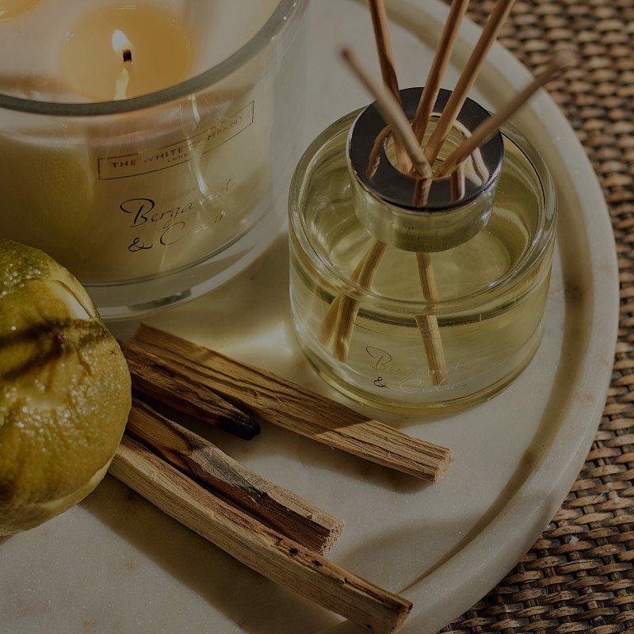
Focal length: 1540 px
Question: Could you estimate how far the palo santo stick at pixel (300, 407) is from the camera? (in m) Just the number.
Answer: 0.442

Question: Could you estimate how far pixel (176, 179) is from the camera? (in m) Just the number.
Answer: 0.413

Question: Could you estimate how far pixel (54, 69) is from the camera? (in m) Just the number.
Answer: 0.413

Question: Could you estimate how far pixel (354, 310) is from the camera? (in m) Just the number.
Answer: 0.423

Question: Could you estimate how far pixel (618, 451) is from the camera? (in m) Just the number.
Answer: 0.471

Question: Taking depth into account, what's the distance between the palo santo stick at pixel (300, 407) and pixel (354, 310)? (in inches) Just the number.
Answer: 1.4

